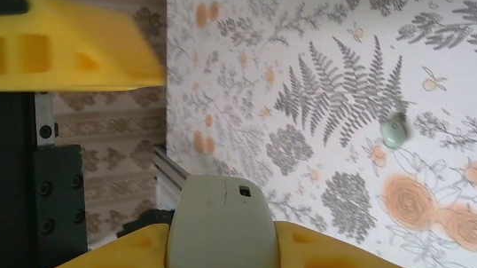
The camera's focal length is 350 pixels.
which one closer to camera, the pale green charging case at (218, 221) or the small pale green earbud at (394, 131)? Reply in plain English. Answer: Of the small pale green earbud at (394, 131) and the pale green charging case at (218, 221), the one nearer the lens is the pale green charging case.
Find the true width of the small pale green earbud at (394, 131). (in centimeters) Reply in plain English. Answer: The real width of the small pale green earbud at (394, 131) is roughly 1.7 cm.
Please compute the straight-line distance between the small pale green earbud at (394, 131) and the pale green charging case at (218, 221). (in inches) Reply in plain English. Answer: Between the small pale green earbud at (394, 131) and the pale green charging case at (218, 221), the distance is 8.7 in.
